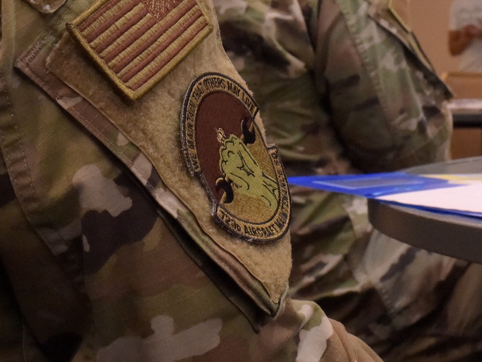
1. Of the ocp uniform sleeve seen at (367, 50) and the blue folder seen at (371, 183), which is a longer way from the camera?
The ocp uniform sleeve.
